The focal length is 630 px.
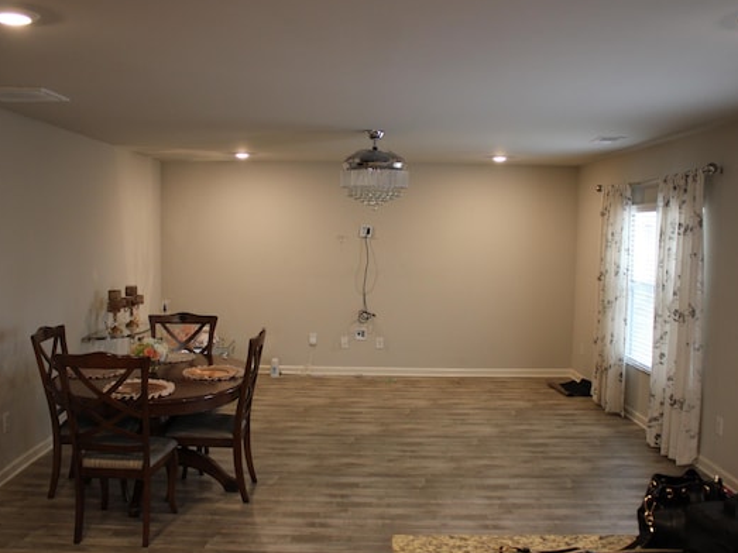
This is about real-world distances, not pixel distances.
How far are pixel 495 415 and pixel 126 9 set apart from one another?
479 cm

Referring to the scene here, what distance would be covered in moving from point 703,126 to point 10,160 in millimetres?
4744

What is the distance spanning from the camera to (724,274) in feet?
14.4

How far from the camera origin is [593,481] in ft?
14.3

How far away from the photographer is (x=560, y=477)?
4.43m

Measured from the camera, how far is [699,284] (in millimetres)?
4576

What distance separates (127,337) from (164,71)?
125 inches

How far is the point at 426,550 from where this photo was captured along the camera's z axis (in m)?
1.38

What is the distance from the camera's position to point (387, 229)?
23.9 feet

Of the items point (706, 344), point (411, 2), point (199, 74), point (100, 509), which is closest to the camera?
point (411, 2)

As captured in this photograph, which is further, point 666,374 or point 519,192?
point 519,192

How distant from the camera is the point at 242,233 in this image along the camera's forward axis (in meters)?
7.29

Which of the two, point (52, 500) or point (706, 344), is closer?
point (52, 500)

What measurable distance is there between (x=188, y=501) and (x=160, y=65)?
2.57 m

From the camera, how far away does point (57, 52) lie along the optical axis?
2.72 metres

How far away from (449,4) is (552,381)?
18.9ft

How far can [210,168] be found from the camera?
23.8 feet

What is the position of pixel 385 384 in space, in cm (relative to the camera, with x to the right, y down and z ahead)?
(19, 120, 700)

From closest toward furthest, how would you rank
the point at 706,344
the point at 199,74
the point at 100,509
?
the point at 199,74 → the point at 100,509 → the point at 706,344

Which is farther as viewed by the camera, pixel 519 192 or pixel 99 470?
pixel 519 192

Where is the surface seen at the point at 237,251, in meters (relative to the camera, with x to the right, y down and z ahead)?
(-1.53, -0.29, 7.30)

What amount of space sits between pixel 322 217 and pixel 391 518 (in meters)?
4.18

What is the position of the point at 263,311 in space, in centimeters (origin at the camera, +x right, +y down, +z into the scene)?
(-124, 40, 733)
